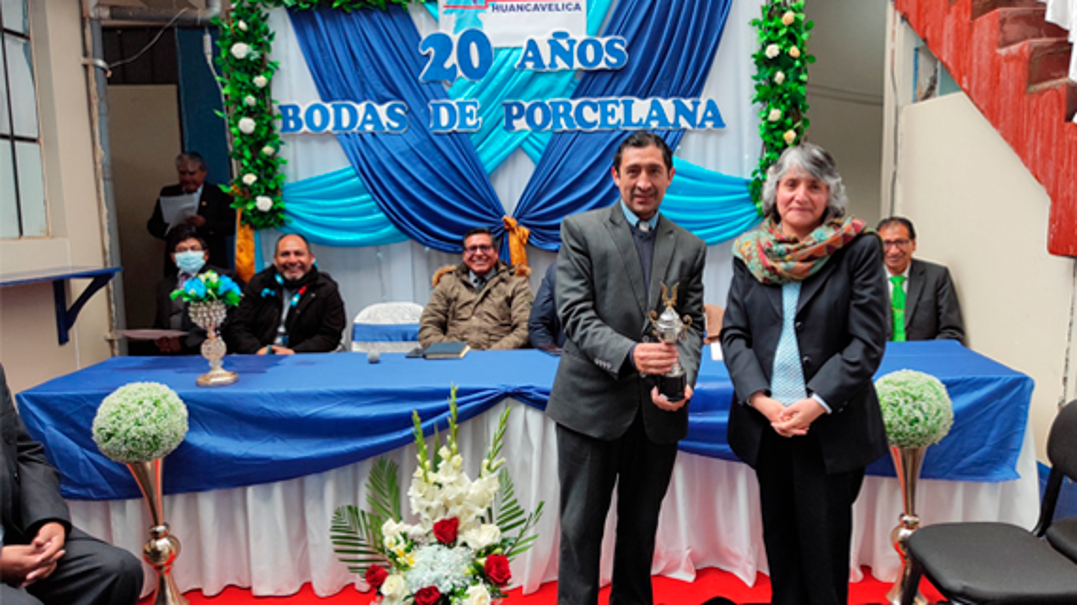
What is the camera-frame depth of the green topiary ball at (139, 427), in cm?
232.4
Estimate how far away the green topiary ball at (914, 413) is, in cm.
224.2
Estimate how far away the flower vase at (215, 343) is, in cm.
265.8
